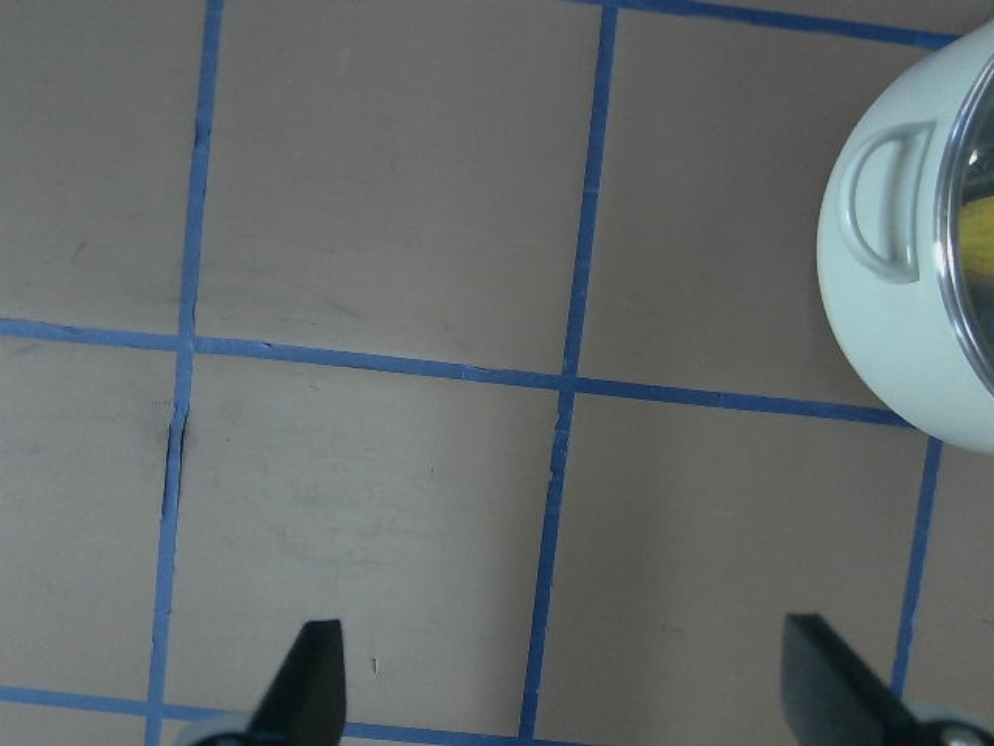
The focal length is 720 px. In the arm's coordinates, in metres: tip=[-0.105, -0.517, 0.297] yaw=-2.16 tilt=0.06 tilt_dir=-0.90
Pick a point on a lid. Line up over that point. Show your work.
Lid: at (968, 314)
Where the gripper would land: (513, 443)
Error right in the picture ≈ 0.198 m
Error up in the picture ≈ 0.075 m
Picture right, in the arm's axes = (cos(yaw), sin(yaw)) = (cos(-2.16), sin(-2.16)) = (-0.556, -0.831)
Picture up, in the arm's axes = (-sin(yaw), cos(yaw)) = (0.831, -0.556)
Move = error right × picture right + error up × picture up = 0.198 × (-0.556, -0.831) + 0.075 × (0.831, -0.556) = (-0.048, -0.206) m
Target = tip + move = (-0.105, -0.517) + (-0.048, -0.206) = (-0.153, -0.723) m
Length of the move = √((-0.048)² + (-0.206)²) = 0.212 m
Lined up before the move (within 0.02 m)? 0.212 ≥ 0.02, so no
